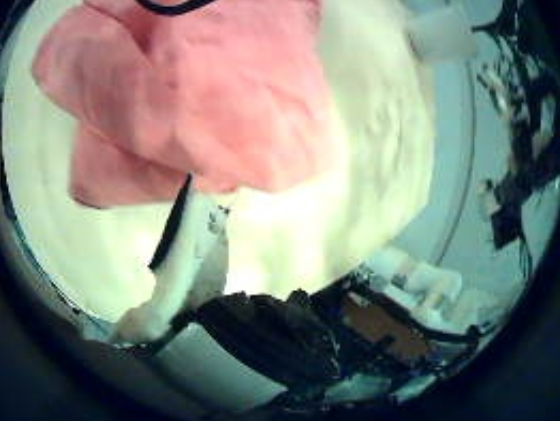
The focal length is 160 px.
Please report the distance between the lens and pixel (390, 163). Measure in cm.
30.9 centimetres
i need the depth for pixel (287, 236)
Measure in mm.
254 millimetres
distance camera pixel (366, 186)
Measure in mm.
295 millimetres
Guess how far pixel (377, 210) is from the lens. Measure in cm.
34.9 centimetres
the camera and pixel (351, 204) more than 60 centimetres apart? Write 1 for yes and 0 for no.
0
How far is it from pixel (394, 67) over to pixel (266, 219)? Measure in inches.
16.1 inches
